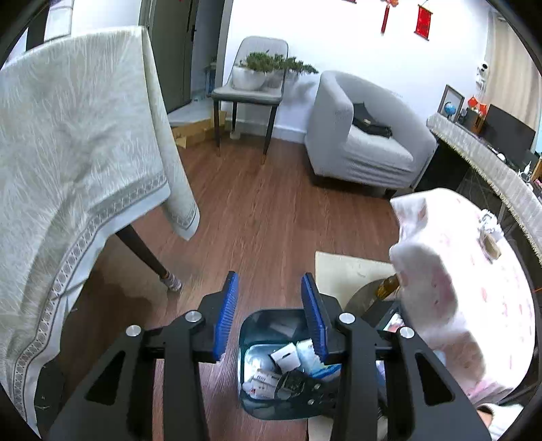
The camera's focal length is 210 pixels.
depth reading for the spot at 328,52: 105.9 cm
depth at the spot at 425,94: 107.0 cm
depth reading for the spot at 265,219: 94.2 cm
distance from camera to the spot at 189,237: 44.7 cm
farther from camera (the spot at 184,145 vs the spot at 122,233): the spot at 184,145
